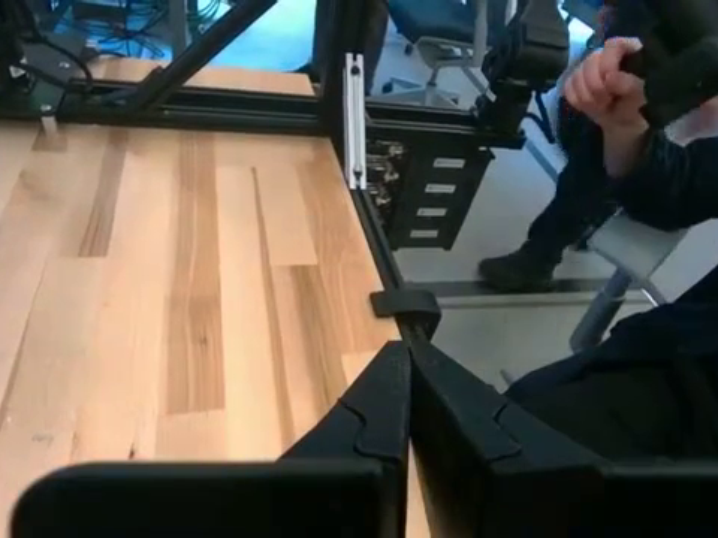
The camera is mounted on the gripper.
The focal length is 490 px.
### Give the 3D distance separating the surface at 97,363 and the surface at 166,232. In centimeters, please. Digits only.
14.4

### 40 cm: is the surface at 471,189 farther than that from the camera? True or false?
true

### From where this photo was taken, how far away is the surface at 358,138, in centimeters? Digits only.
54.6

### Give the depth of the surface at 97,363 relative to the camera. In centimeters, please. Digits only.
33.1

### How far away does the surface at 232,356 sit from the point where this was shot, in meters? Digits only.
0.355

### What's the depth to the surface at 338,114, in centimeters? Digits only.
58.1

